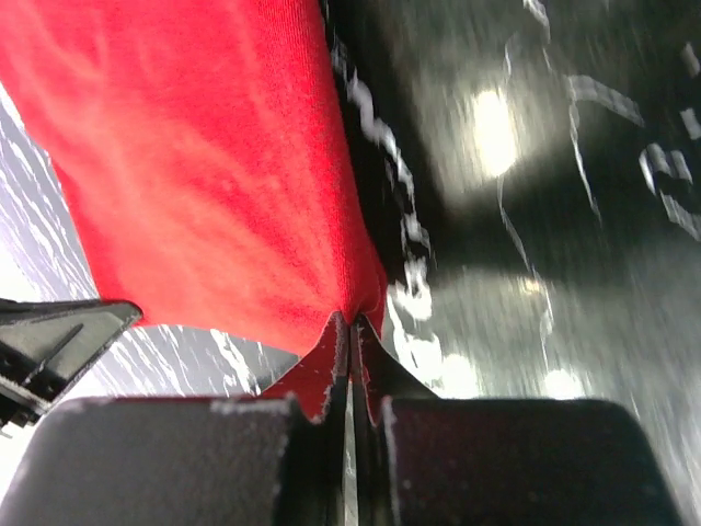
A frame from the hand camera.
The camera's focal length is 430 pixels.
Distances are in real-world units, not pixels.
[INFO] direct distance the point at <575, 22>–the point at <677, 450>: 127 mm
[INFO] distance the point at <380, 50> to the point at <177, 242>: 155 mm
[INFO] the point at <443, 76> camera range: 117 mm
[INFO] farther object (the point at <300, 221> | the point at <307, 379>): The point at <300, 221>
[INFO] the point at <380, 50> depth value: 125 mm
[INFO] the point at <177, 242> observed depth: 230 mm
